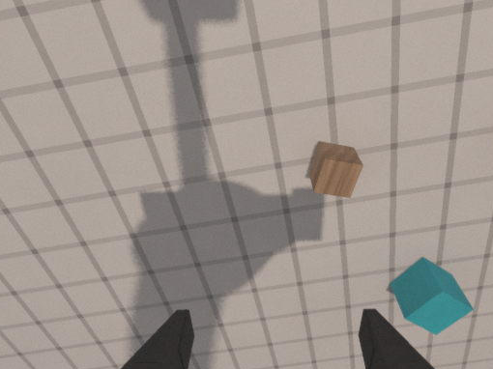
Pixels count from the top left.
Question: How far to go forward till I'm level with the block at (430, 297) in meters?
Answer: 0.076

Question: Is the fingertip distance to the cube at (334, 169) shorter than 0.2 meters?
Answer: Yes

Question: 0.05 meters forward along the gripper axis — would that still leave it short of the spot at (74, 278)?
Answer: Yes

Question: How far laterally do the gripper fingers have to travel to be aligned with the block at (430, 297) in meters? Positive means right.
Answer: 0.104

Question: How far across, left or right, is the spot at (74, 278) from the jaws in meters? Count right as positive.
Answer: -0.144

